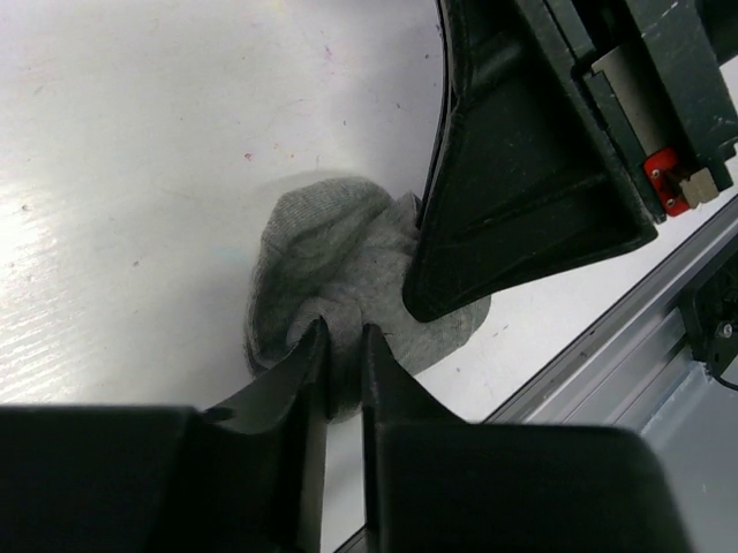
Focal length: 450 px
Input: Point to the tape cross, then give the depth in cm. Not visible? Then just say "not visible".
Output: not visible
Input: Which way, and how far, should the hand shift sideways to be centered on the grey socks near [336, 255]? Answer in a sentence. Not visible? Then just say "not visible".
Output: It's 0.6cm left.
